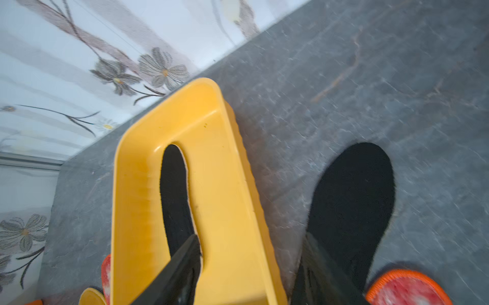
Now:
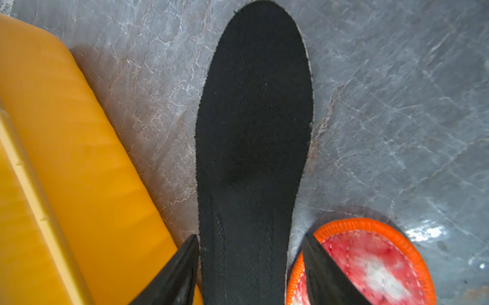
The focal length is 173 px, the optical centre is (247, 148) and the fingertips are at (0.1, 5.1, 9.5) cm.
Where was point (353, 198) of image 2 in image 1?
[411, 259]
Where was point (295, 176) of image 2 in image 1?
[377, 235]
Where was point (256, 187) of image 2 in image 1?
[349, 234]
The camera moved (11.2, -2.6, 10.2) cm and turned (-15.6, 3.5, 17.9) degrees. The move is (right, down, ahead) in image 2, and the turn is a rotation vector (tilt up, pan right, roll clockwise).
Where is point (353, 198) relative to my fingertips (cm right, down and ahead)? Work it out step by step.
Match in image 1: (411, 259)
Lens distortion: small, but non-square pixels can throw off triangulation
Depth ≈ 9.9 cm
Right of the camera ≈ 6.1 cm
Down from the camera ≈ 2.7 cm
From the fingertips = (right, down, depth) - fingertips = (6.1, 2.7, 9.9) - (0.1, 5.1, 9.5) = (6.0, -2.4, 0.4) cm
Between the fingers? no
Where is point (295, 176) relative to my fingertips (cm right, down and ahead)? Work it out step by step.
Match in image 1: (377, 235)
Lens distortion: small
Without the rotation = (377, 235) rotated by (15.6, -3.5, -17.9) degrees = (365, 144)
Parallax in x = 365 - 295 = 70 px
Pixels from centre = 365 - 247 = 118 px
Depth = (focal length × move right - pixels from centre × move ahead) / parallax = (173 × 11.2 - 118 × 10.2) / 70 = (1937.6 - 1203.6) / 70 = 734 / 70 = 10.5 cm
Right of the camera = (x - centre x) × depth / focal length = (295 - 247) × 10.5 / 173 = 2.9 cm
Down from the camera = (y - centre y) × depth / focal length = (176 - 148) × 10.5 / 173 = 1.7 cm
From the fingertips = (right, down, depth) - fingertips = (2.9, 1.7, 10.5) - (0.1, 5.1, 9.5) = (2.8, -3.4, 1.0) cm
Between the fingers? no
